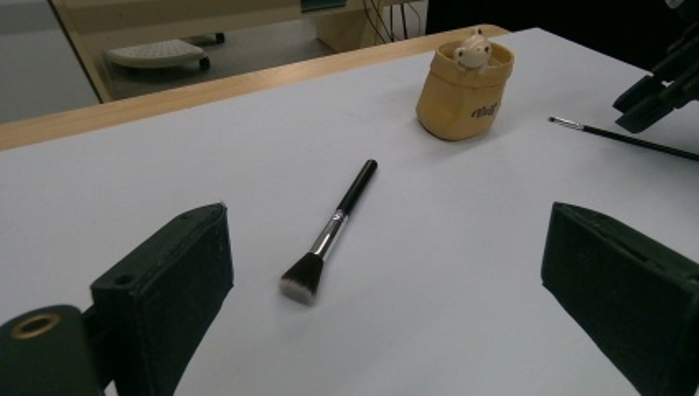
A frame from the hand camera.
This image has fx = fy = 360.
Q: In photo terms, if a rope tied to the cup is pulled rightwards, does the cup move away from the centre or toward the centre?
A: Away from the centre
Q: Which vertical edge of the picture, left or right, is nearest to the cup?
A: Right
